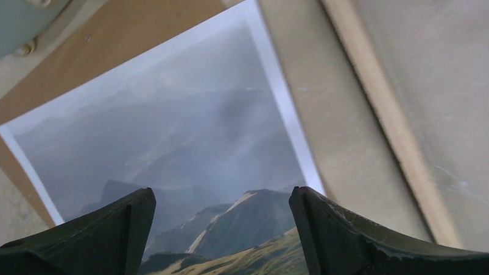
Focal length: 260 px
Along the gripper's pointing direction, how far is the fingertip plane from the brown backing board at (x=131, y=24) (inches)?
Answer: ~5.9 in
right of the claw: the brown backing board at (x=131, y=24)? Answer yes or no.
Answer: no
